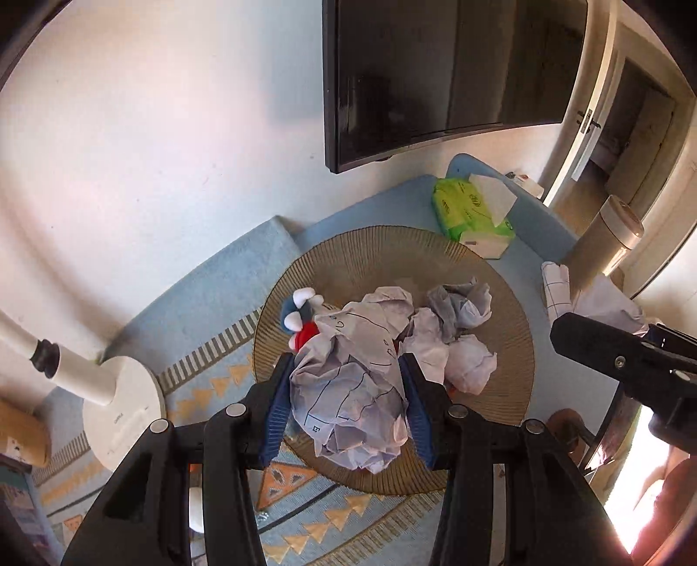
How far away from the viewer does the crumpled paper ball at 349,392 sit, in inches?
3.5 in.
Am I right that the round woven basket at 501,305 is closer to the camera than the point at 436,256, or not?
yes
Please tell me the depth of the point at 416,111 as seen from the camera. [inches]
8.4 in or so.
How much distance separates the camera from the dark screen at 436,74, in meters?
It's roughly 0.187 m from the lens.
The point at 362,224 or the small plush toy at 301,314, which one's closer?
The small plush toy at 301,314.
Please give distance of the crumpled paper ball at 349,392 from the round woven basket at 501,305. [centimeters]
About 23.6 cm apart.
